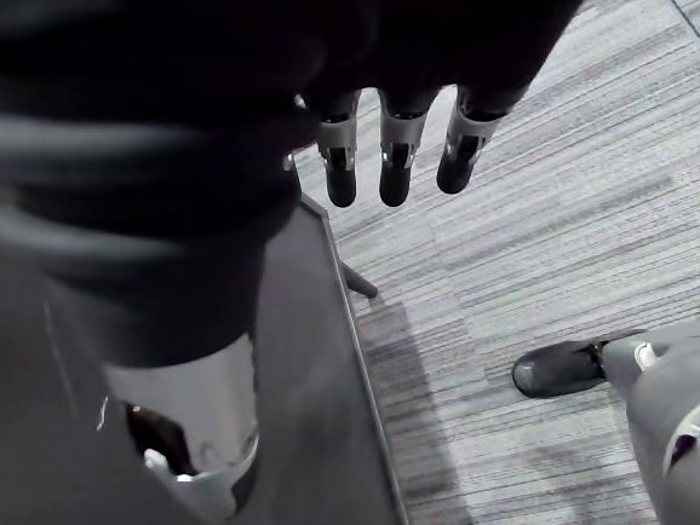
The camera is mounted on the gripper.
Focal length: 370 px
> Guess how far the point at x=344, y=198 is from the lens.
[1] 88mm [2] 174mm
[2] 174mm
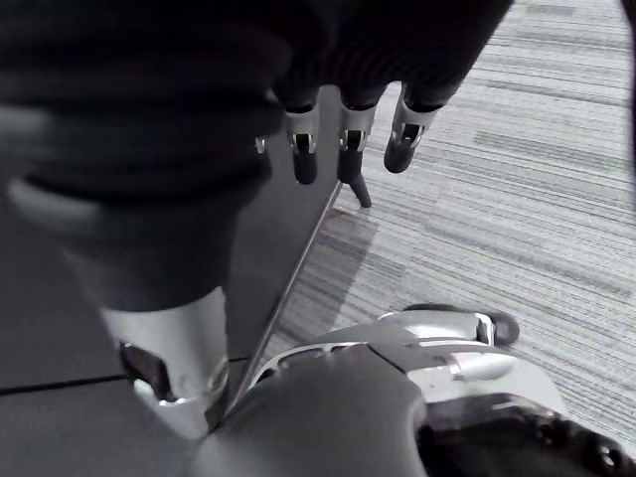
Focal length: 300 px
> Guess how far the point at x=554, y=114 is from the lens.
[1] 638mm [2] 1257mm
[1] 638mm
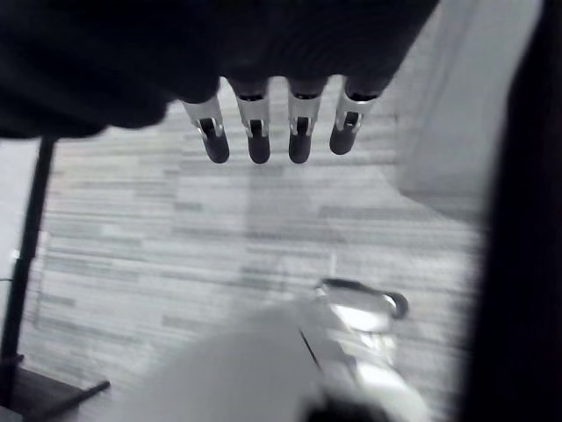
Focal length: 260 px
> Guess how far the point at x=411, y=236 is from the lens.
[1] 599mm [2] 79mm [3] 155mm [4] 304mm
[1] 599mm
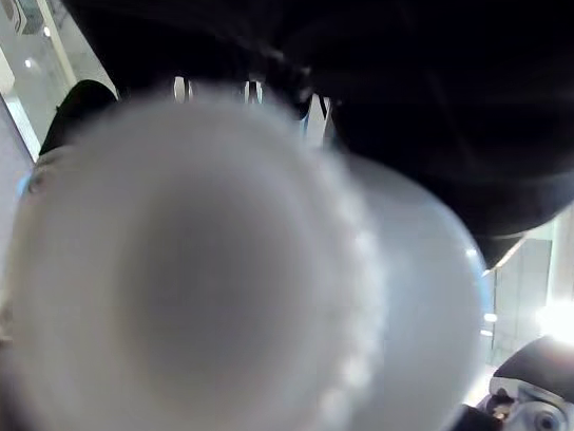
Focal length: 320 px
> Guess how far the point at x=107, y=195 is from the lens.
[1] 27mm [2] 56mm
[2] 56mm
